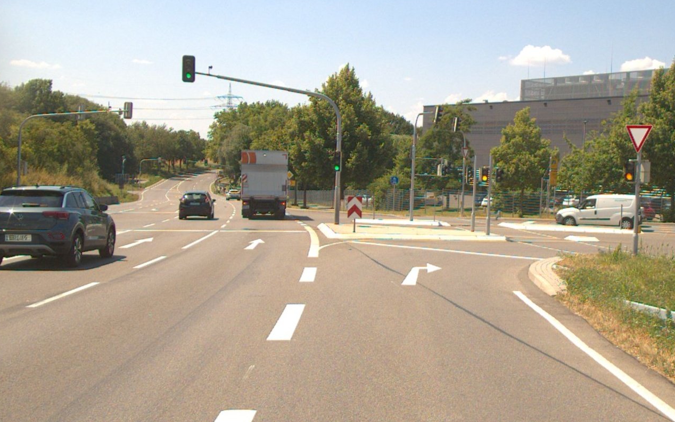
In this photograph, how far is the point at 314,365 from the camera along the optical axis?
7.70 meters

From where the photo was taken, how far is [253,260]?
19.7 meters

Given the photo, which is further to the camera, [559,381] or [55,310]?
[55,310]

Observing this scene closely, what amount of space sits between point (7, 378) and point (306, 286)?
7.33 m

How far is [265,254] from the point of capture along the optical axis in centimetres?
2153

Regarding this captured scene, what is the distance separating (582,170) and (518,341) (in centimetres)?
5896

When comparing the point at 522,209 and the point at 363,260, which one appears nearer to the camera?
the point at 363,260

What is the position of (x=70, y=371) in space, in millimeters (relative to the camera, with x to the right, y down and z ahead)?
(-2275, 1306, 7586)

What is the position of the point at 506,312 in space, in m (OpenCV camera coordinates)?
(2.22, 1.27, 11.15)

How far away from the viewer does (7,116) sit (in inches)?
2258

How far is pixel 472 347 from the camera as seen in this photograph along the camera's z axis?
28.4 ft

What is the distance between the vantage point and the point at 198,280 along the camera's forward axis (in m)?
15.2

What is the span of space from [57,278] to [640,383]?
36.4ft

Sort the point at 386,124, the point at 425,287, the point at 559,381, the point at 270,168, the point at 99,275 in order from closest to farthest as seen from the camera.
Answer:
the point at 559,381
the point at 425,287
the point at 99,275
the point at 270,168
the point at 386,124

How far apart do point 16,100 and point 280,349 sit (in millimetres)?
52564

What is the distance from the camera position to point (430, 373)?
7.35 m

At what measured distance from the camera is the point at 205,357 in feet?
26.9

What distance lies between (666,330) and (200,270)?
10.4 meters

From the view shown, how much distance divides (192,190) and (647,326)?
37297mm

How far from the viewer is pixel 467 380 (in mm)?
7170

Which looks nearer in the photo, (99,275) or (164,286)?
(164,286)

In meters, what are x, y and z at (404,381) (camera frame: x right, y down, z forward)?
(0.55, 1.33, 7.04)

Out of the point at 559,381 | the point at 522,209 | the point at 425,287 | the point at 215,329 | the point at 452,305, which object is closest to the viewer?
the point at 559,381
